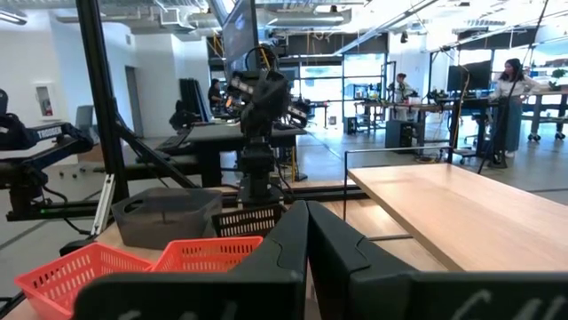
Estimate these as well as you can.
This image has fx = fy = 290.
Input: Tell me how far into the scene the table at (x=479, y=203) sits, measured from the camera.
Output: approximately 36.7 cm
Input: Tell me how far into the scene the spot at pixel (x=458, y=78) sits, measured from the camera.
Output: approximately 365.0 cm
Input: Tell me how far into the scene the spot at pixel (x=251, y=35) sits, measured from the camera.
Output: approximately 105.6 cm
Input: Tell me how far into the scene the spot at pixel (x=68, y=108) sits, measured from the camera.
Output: approximately 409.8 cm
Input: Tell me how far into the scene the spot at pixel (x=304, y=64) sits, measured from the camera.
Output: approximately 517.2 cm
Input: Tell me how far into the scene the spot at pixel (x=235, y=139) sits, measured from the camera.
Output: approximately 106.2 cm
